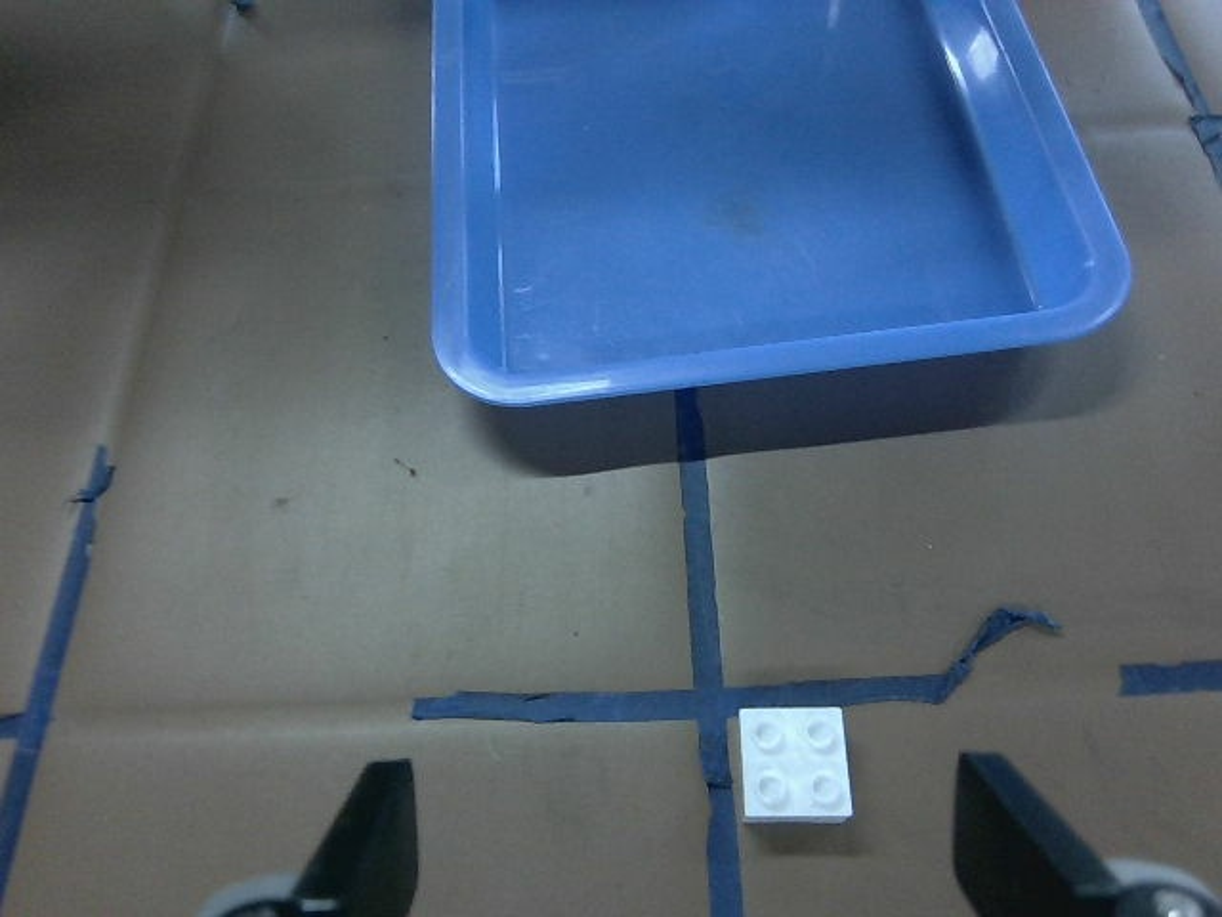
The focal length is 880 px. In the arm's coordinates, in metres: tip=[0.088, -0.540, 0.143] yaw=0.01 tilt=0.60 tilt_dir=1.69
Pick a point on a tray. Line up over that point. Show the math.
Tray: pixel (694, 191)
Spot straight below the gripper: (692, 849)
Offset right in the image ≈ 0.016 m
Offset up in the image ≈ 0.271 m
Image right, in the arm's axes = (cos(yaw), sin(yaw)) = (cos(0.01), sin(0.01)) = (1.000, 0.010)
Image up, in the arm's axes = (-sin(yaw), cos(yaw)) = (-0.010, 1.000)
Move = offset right × image right + offset up × image up = 0.016 × (1.000, 0.010) + 0.271 × (-0.010, 1.000) = (0.013, 0.271) m
New position = tip + move = (0.088, -0.540) + (0.013, 0.271) = (0.101, -0.269) m
Length of the move = √(0.013² + 0.271²) = 0.271 m
Lined up to begin with (within 0.02 m)? 0.271 ≥ 0.02, so no
